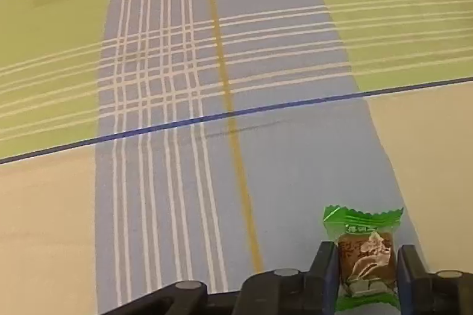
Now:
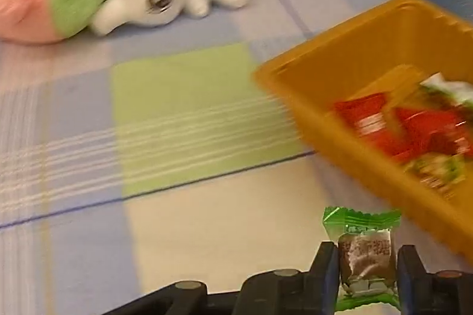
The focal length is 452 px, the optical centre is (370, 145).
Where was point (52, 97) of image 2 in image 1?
out of view
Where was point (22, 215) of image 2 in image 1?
[189, 112]
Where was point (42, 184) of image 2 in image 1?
[220, 70]
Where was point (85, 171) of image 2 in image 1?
[290, 56]
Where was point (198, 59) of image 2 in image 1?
out of view
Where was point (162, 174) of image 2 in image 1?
[408, 68]
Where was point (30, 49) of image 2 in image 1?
out of view
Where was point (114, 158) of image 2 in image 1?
[332, 42]
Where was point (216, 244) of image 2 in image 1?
out of view
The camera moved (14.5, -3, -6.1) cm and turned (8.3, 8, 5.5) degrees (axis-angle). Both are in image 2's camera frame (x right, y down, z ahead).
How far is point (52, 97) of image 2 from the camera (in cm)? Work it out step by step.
Same point in image 1: out of view, so can't triangulate
Depth ≈ 36.1 cm
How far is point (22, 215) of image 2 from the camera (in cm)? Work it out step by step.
Same point in image 1: (189, 112)
Lens distortion: too large to triangulate
Depth ≈ 27.0 cm
